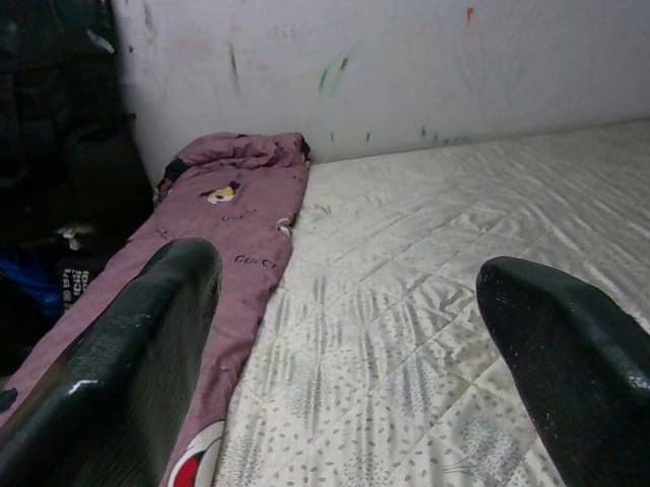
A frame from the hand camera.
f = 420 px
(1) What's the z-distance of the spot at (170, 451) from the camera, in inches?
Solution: 3.1 inches
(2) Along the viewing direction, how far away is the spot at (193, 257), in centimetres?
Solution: 9.0 centimetres
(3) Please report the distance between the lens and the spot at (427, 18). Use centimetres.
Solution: 120.2 centimetres
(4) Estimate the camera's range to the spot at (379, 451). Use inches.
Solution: 18.6 inches
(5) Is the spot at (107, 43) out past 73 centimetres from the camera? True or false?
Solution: true
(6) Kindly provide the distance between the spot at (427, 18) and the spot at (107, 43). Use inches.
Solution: 36.9 inches
